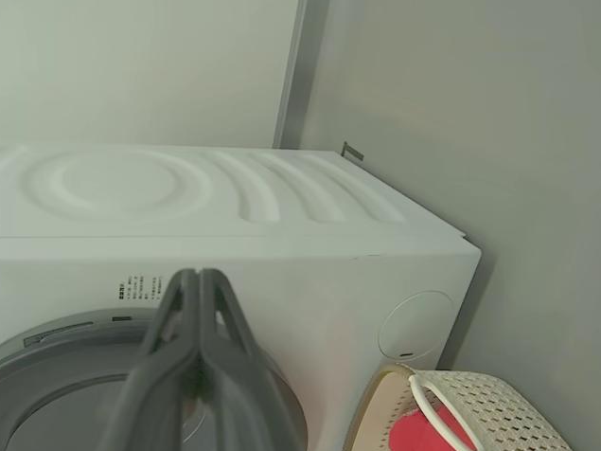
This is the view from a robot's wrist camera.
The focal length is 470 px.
please estimate depth for pixel (x=138, y=32)
Answer: 75.7cm.
please estimate depth for pixel (x=40, y=24)
Answer: 71.0cm.
please estimate depth for pixel (x=140, y=36)
Answer: 75.8cm.
please estimate depth for pixel (x=111, y=3)
Answer: 73.6cm.
please estimate depth for pixel (x=595, y=53)
Answer: 42.2cm.
please estimate depth for pixel (x=15, y=76)
Answer: 72.6cm.
